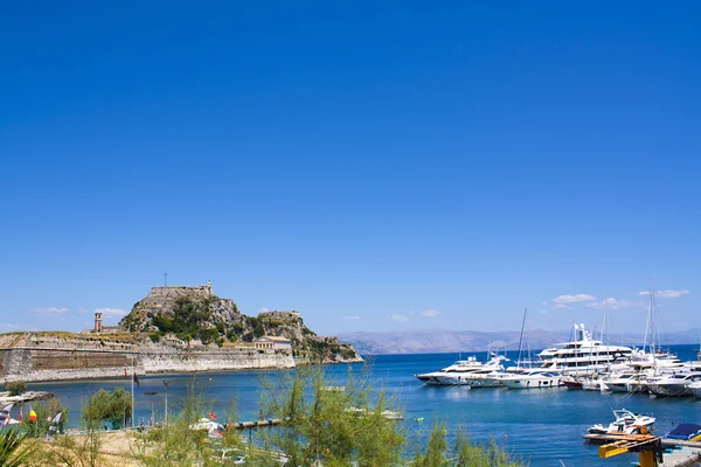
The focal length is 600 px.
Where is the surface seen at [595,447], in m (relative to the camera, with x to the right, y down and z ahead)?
(12.74, 11.16, 31.33)

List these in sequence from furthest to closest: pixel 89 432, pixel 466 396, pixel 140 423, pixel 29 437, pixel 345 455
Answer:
pixel 466 396 → pixel 140 423 → pixel 29 437 → pixel 89 432 → pixel 345 455

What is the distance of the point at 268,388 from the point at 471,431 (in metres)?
26.0

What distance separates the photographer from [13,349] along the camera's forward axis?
69188 mm

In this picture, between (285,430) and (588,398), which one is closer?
(285,430)

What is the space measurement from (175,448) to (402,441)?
5.00m

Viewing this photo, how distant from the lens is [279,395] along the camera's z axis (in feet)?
44.4

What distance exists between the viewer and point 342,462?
39.8 ft

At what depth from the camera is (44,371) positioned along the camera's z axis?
70812 mm

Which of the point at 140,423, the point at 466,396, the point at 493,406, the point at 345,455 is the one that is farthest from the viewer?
the point at 466,396

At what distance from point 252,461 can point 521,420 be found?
1353 inches

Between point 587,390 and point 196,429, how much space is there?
58.0m

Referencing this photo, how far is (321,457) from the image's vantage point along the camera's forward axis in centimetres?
1240

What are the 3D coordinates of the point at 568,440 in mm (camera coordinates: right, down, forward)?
(12251, 11660, 33844)

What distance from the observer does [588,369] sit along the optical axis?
77812 mm

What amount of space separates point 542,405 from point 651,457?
112 ft

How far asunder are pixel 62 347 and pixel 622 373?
6733 centimetres

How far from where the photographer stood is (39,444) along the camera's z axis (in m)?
14.3

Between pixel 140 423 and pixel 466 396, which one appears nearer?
pixel 140 423

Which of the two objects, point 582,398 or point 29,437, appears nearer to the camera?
point 29,437

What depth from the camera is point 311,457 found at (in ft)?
40.7

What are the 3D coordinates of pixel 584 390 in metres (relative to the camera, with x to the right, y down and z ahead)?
(25.32, 16.99, 65.06)

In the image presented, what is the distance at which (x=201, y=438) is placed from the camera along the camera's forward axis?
49.6ft
